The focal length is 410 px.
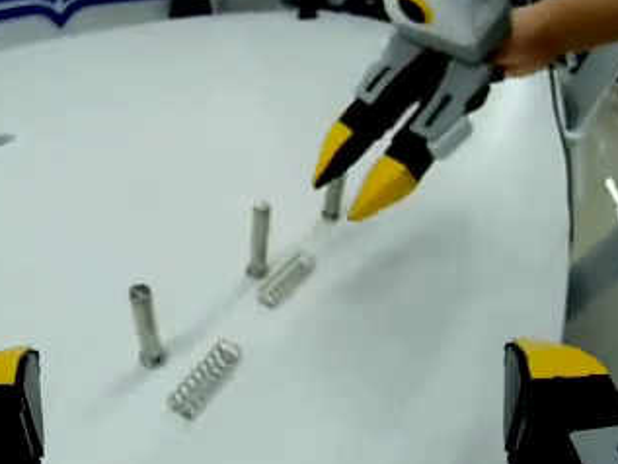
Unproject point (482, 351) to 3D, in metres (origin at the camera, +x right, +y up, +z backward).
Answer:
(0.120, -0.086, -0.261)

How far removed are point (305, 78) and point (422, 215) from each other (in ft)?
1.43

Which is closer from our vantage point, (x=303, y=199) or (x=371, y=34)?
(x=303, y=199)

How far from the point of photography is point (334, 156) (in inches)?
10.86

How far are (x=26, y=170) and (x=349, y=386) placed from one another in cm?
37.1

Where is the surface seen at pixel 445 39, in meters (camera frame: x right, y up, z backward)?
(0.088, 0.115, -0.227)

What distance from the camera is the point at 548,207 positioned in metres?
0.43

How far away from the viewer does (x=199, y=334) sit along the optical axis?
248mm

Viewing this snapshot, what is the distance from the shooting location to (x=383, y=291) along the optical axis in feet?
0.99

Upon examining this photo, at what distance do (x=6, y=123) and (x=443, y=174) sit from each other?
1.864 ft

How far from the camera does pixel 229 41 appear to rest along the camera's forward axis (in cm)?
91.8

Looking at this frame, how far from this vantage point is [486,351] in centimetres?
26.1

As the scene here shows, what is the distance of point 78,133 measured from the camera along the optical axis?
1.429ft

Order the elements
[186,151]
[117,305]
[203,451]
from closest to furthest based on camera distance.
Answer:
[203,451]
[117,305]
[186,151]

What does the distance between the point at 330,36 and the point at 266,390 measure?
3.681 feet

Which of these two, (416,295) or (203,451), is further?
(416,295)

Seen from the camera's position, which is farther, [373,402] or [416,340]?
[416,340]

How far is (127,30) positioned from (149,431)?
110.1 centimetres

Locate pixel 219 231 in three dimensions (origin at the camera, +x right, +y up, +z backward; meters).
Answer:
(-0.073, 0.000, -0.333)

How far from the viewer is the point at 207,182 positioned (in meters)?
0.39

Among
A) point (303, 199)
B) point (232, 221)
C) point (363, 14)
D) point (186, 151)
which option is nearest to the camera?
point (232, 221)

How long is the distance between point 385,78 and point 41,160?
1.176 feet

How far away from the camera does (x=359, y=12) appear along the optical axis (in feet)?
6.71
